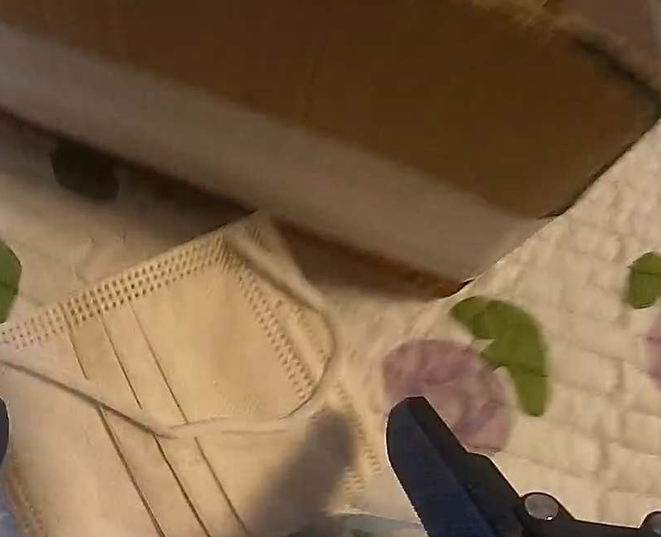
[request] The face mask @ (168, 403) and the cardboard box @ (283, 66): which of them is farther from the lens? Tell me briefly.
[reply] The face mask, I'd say.
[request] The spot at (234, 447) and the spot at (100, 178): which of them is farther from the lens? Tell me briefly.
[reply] The spot at (100, 178), I'd say.
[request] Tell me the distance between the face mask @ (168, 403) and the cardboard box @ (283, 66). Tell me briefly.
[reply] About 8.7 centimeters.
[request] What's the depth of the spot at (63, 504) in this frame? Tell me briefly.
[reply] Looks like 10.8 centimeters.
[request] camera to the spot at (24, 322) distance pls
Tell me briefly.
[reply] About 11.9 centimeters.
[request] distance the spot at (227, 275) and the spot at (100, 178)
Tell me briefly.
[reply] Estimated: 6.3 centimeters.
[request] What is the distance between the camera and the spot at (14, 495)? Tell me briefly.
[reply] Around 10.4 centimeters.
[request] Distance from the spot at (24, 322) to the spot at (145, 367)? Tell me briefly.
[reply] Around 3.7 centimeters.
